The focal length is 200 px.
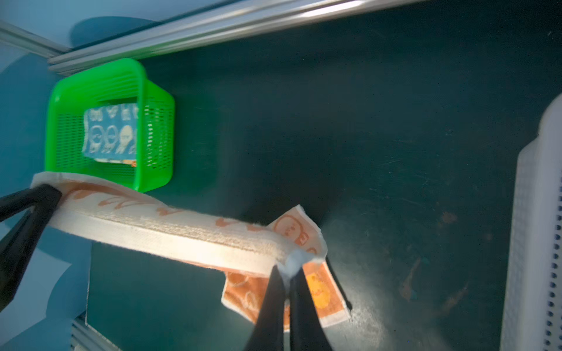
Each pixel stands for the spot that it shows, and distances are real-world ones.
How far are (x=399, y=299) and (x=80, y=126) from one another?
79.7 centimetres

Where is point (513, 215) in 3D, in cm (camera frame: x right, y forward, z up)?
(26.5, 22.5, -5.5)

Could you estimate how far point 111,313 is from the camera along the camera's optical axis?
1.737 ft

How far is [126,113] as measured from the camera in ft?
1.502

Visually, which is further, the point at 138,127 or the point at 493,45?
the point at 138,127

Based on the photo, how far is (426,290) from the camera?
25.6 cm

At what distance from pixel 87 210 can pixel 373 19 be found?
0.390 m

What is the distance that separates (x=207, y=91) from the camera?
41.6 centimetres

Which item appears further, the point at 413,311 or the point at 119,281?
the point at 119,281

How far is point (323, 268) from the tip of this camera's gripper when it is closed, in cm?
24.4

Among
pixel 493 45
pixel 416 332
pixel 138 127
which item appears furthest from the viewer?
pixel 138 127

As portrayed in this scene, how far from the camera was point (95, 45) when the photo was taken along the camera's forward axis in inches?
18.18

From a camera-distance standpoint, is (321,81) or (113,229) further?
(321,81)

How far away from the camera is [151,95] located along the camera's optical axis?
14.78 inches

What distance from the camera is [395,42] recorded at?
0.279 metres

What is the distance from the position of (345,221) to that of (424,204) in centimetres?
10.5

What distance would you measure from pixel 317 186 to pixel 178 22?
1.224ft

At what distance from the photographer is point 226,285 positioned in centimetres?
37.8

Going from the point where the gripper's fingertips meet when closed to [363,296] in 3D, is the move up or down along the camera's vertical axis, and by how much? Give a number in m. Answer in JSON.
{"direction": "down", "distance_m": 0.128}

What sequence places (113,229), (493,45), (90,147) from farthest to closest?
(90,147)
(493,45)
(113,229)

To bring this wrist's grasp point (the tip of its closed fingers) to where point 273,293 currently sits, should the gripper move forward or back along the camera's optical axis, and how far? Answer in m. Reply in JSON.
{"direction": "back", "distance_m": 0.021}

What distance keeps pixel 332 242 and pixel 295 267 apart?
240mm

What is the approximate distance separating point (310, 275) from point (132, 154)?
0.437 metres

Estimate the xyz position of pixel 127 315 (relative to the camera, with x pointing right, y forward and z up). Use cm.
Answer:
(-39.5, 50.0, -35.9)

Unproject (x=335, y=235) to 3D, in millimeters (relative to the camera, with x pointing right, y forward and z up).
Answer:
(82, 303, -102)

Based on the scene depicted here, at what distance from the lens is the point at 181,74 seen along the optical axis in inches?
17.73

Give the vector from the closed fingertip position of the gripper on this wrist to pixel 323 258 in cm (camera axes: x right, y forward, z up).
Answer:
(6.3, 20.2, -8.2)
